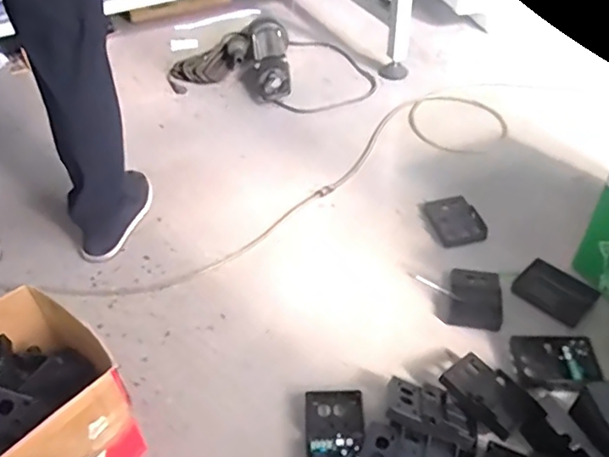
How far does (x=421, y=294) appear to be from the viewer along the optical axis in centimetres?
102.4

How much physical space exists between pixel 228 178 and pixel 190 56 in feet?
1.58

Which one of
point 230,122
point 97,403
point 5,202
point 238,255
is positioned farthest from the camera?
point 230,122

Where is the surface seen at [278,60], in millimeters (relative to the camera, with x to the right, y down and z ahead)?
(-63, -405, 1390)

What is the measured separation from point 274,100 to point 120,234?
0.54 meters

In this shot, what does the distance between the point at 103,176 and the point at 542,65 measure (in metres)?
1.26

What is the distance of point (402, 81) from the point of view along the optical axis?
1.51 metres

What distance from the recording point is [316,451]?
0.78 m

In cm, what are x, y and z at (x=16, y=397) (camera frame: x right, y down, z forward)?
(-36.1, 21.1, 70.9)

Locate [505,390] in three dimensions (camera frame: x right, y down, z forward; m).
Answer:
(0.298, 0.239, 0.845)

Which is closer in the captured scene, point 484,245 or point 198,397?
point 198,397

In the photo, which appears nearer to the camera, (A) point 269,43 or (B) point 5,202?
(B) point 5,202

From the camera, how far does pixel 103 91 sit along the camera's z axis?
0.89m

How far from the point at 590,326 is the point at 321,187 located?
57.0cm

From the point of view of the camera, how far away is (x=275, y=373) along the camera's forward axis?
911 mm

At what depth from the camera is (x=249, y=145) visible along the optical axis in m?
1.31

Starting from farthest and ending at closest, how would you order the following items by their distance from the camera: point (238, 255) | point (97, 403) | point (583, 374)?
point (238, 255) > point (583, 374) > point (97, 403)

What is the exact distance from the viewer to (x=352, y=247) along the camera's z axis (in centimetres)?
110.6

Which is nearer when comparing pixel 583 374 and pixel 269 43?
pixel 583 374

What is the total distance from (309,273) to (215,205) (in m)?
0.26

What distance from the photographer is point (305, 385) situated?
0.88m

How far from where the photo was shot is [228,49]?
1.49 m

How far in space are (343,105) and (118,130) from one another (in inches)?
25.13
